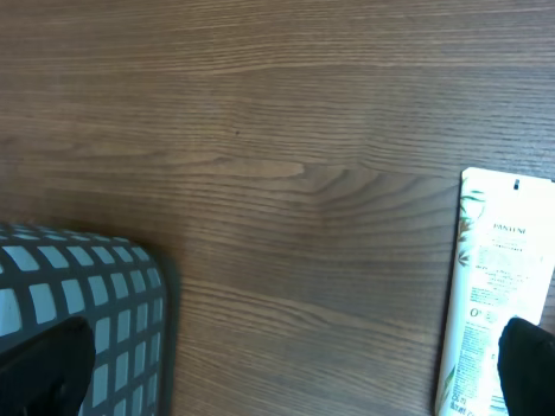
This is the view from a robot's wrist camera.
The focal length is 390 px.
How far would my fingertips travel in a straight line to get to the white tube located at (x=517, y=208)?
A) 25.0 centimeters
B) 12.2 centimeters
A
